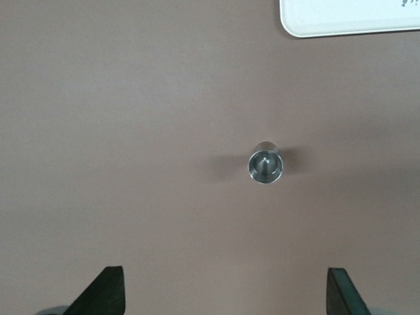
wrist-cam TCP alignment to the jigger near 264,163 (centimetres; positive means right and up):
[3.4, 2.8]
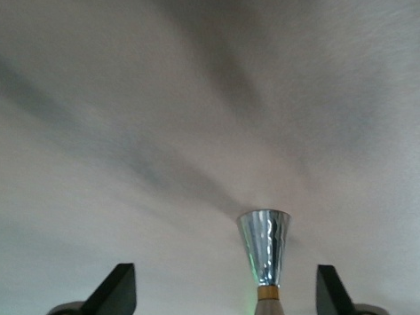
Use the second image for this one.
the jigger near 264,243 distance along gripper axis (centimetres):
7.3
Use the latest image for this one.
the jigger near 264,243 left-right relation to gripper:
right
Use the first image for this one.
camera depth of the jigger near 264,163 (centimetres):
46.7
